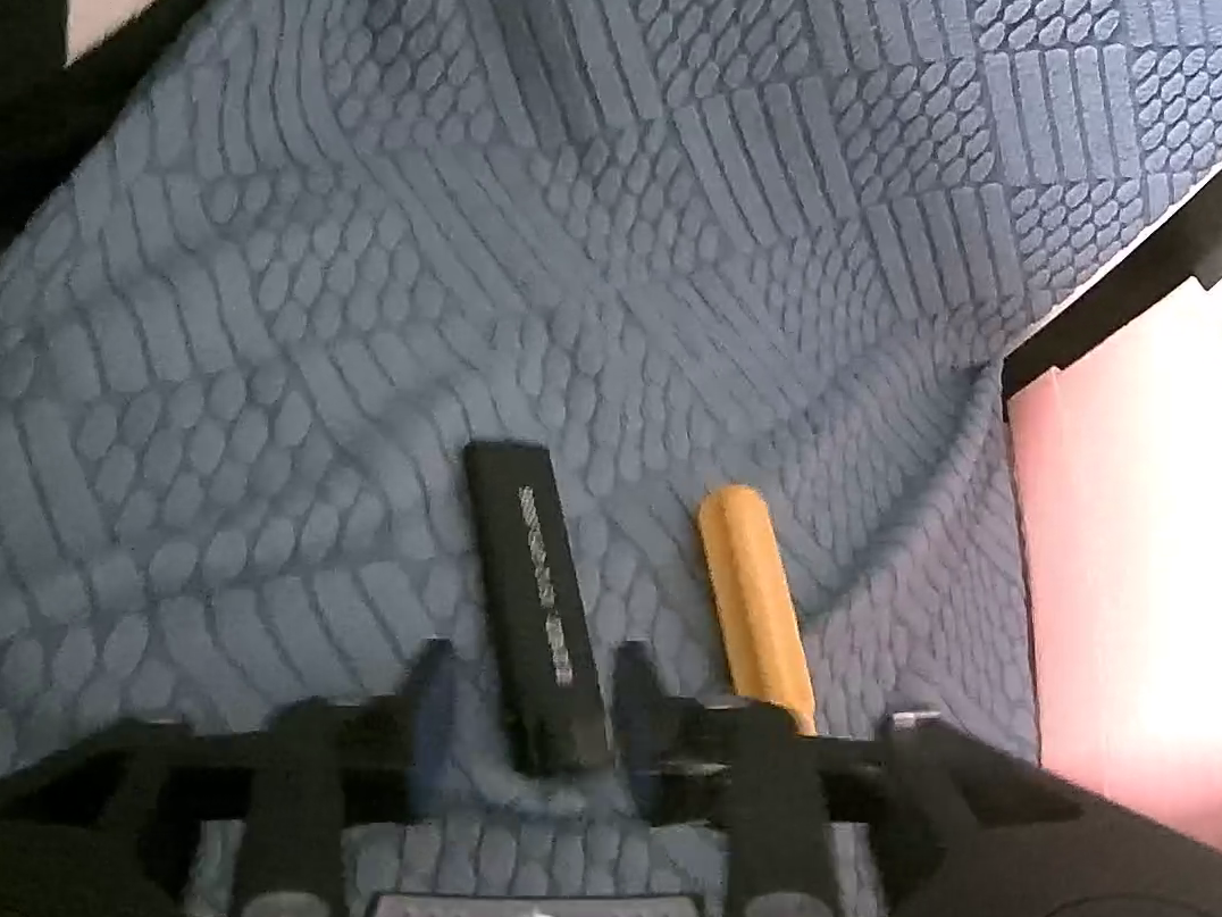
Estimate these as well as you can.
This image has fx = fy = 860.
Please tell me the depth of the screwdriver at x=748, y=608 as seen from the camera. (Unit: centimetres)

22.8

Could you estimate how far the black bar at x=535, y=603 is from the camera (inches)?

7.8

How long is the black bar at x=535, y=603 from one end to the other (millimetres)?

84

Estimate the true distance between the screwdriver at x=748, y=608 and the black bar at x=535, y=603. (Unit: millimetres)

65

